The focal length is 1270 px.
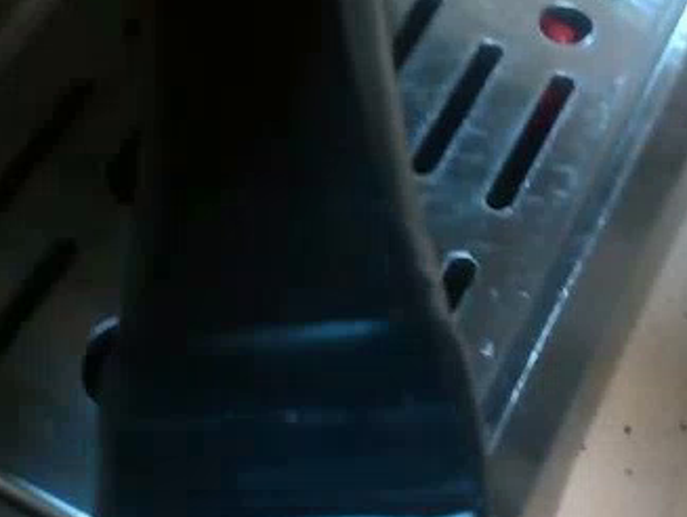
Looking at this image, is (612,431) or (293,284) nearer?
(293,284)

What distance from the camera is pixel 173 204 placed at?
0.313 ft

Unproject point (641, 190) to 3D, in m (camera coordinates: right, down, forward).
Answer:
(0.056, -0.013, 0.251)

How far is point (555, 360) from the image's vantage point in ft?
0.747

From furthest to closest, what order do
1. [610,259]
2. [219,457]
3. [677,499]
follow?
[677,499]
[610,259]
[219,457]

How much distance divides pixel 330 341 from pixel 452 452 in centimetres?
1.1

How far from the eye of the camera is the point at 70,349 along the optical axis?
211 millimetres

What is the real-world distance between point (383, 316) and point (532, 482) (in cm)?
13.4

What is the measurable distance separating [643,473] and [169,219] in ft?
0.676

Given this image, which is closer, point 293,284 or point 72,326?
point 293,284

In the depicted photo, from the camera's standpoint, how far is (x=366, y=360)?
0.286 ft

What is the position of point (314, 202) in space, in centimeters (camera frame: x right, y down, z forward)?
(-0.2, -0.4, 9.6)

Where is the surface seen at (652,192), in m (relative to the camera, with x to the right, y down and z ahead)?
(0.059, -0.012, 0.252)

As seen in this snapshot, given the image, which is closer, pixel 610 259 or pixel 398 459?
pixel 398 459

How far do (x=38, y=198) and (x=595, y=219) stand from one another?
10.3 centimetres

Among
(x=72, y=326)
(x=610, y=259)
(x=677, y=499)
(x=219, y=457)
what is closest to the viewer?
(x=219, y=457)

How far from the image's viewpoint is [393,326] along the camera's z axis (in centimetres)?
8.9

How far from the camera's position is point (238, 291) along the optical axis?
0.295ft

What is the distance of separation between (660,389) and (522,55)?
84 millimetres

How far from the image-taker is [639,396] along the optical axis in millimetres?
289

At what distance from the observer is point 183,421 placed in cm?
8.4

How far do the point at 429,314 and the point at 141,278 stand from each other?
0.021 m

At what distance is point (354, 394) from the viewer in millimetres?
86
